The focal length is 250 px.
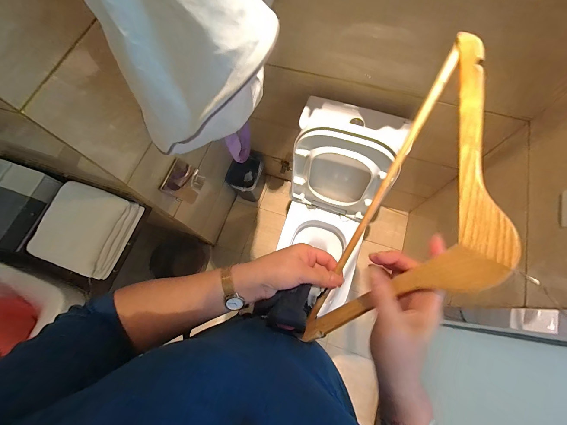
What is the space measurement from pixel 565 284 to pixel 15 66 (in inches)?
44.14

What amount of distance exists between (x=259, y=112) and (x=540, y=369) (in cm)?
134.5

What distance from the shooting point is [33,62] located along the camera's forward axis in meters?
0.461

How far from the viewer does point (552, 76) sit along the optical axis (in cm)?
64.2

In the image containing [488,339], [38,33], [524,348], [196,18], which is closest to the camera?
[196,18]

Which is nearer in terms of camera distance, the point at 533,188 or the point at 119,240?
the point at 533,188

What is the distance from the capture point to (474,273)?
0.242m

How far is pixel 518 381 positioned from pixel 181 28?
0.983 meters

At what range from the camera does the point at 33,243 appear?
30.36 inches

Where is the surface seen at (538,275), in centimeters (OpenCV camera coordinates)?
(58.2, 14.4, 57.9)

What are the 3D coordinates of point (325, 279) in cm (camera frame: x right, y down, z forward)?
(5.6, 8.9, 33.8)

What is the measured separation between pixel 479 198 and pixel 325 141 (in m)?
0.578

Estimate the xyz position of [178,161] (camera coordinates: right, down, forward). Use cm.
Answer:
(-38.2, -18.5, 92.3)

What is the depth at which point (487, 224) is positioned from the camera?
0.242 meters

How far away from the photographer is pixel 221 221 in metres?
1.489

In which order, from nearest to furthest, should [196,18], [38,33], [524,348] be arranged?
[196,18] < [38,33] < [524,348]

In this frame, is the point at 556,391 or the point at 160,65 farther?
the point at 556,391

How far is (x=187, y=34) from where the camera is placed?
0.241 metres

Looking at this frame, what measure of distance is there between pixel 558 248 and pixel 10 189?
1.474 metres

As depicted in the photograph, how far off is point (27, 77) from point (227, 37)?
48.0 centimetres

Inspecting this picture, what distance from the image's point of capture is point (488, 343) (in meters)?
0.732

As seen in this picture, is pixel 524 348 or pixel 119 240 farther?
pixel 119 240

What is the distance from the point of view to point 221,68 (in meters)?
0.259
